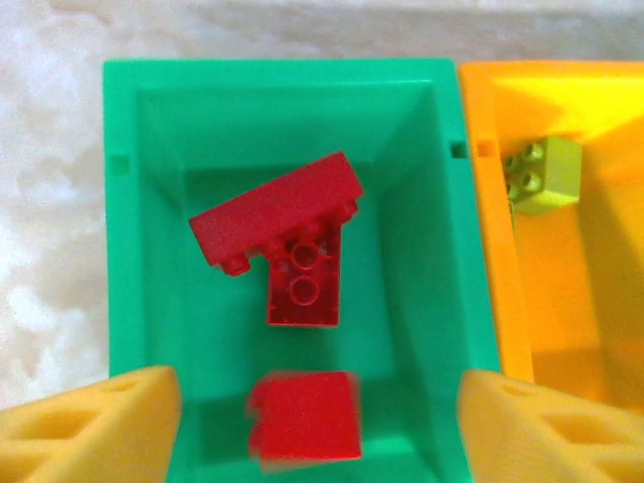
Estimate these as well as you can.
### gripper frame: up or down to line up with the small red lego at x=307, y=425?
down

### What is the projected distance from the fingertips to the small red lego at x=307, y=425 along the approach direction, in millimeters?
38 millimeters

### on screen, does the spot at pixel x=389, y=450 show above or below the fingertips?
below

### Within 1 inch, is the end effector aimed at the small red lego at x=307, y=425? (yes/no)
no

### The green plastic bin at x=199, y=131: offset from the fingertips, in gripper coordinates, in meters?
left: 0.046 meters, up: 0.044 meters and forward: 0.087 meters

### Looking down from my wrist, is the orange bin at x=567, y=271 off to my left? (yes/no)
no

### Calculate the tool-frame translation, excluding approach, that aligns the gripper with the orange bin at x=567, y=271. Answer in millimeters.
right: 141 millimeters and down: 39 millimeters

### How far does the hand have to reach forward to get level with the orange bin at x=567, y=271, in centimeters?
12.5 centimeters

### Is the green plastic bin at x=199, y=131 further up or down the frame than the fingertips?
up

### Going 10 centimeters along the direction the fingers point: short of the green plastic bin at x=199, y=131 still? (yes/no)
no

